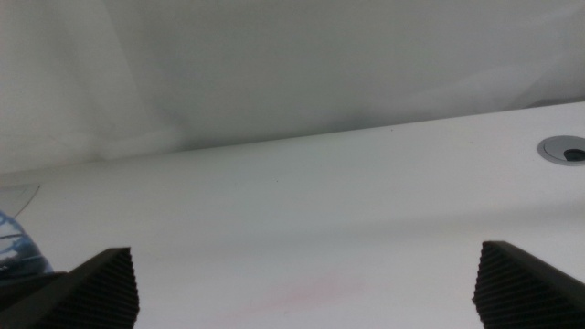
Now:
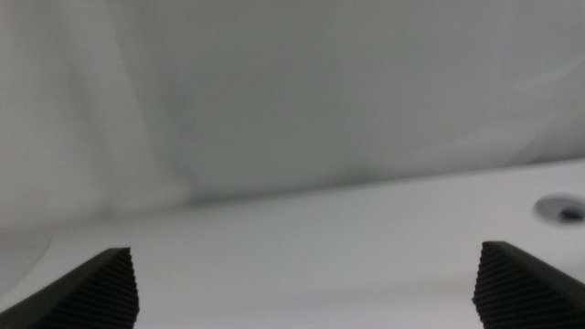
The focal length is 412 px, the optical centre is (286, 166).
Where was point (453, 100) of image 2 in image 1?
[458, 36]
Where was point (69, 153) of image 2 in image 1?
[52, 95]
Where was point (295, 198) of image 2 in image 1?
[290, 142]
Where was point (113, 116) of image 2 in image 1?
[96, 54]
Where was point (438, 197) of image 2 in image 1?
[437, 140]
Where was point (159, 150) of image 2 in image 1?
[146, 91]
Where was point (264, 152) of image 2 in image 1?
[257, 93]
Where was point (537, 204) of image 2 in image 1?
[540, 145]
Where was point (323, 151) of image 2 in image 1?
[318, 92]
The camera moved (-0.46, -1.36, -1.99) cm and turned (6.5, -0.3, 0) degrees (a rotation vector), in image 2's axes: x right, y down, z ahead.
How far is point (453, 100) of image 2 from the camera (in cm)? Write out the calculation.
Match in image 1: (458, 36)
Lens distortion: small
Without the rotation = (458, 36) rotated by (-6.5, 0.3, 0) degrees = (456, 86)
Disparity in y = 86 - 100 = -14 px
Pixels from centre = 86 - 166 = -80 px
Depth = (focal length * move down - pixels from centre * move ahead) / disparity = (412 * (-1.36) - (-80) * (-1.99)) / (-14) = (-560.32 - 159.2) / (-14) = -719.52 / (-14) = 51.4 cm
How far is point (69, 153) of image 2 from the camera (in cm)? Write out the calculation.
Match in image 1: (52, 95)
Lens distortion: small
Without the rotation = (52, 95) rotated by (-6.5, 0.3, 0) degrees = (58, 143)
Disparity in x = 58 - 69 = -11 px
Pixels from centre = 58 - 286 = -228 px
Depth = (focal length * move right - pixels from centre * move ahead) / disparity = (412 * (-0.46) - (-228) * (-1.99)) / (-11) = (-189.52 - 453.72) / (-11) = -643.24 / (-11) = 58.5 cm
